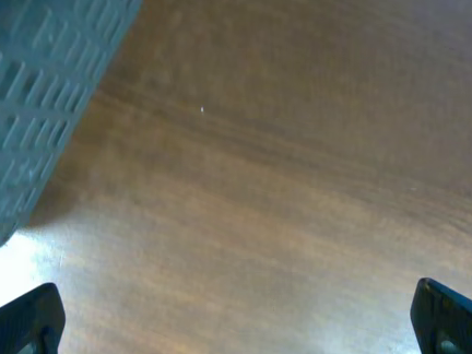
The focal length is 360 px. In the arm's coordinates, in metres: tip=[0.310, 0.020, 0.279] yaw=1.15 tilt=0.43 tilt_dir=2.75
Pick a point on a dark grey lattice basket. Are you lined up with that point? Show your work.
Dark grey lattice basket: at (4, 43)
Going straight down, the gripper lands at: (243, 200)
Gap right in the image ≈ -0.135 m
Gap up in the image ≈ 0.104 m
Image right, in the arm's axes = (cos(yaw), sin(yaw)) = (cos(1.15), sin(1.15)) = (0.408, 0.913)
Image up, in the arm's axes = (-sin(yaw), cos(yaw)) = (-0.913, 0.408)
Move = gap right × image right + gap up × image up = -0.135 × (0.408, 0.913) + 0.104 × (-0.913, 0.408) = (-0.150, -0.081) m
Target = tip + move = (0.310, 0.020) + (-0.150, -0.081) = (0.160, -0.061) m
Distance to move = √((-0.150)² + (-0.081)²) = 0.170 m
Lined up (within 0.02 m)? 0.170 ≥ 0.02, so no
